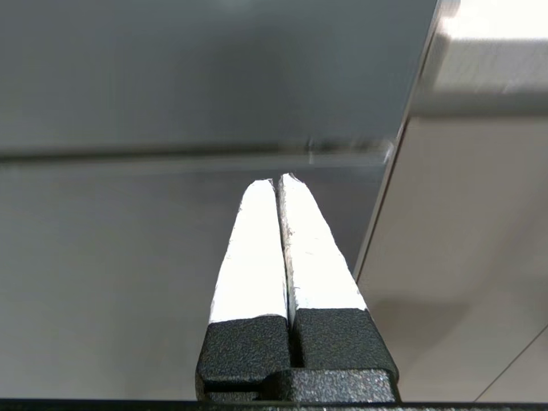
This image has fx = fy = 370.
(1) How far from the camera would you say point 153,38 is (metres)? Use a full sentence.
Solution: Relative to the camera, point 153,38 sits at a depth of 0.189 m.
(2) If I'm looking through this camera, how far away is point 342,99 (metres)? Tell me briefly.
Solution: Measured from the camera, point 342,99 is 0.228 m away.
(3) How far from the camera would you say point 514,393 is (metres)? Tell me briefly.
Solution: The camera sees point 514,393 at a depth of 0.749 m.
(4) Does point 209,66 fall at a range of less than 0.5 m from the camera?
Solution: Yes.
(5) Which of the two, point 261,111 or point 103,26, is further from the camera? Use a full sentence.
Solution: Seen from the camera, of point 261,111 and point 103,26 the further one is point 261,111.
(6) Say the depth of point 331,99. Report lengths in metres. Tell me briefly.
Solution: The image puts point 331,99 at a depth of 0.227 m.
(7) What's the distance between point 103,26 and point 261,111 (metres)? Tell me briefly.
Solution: Point 103,26 and point 261,111 sit about 0.096 m from each other.
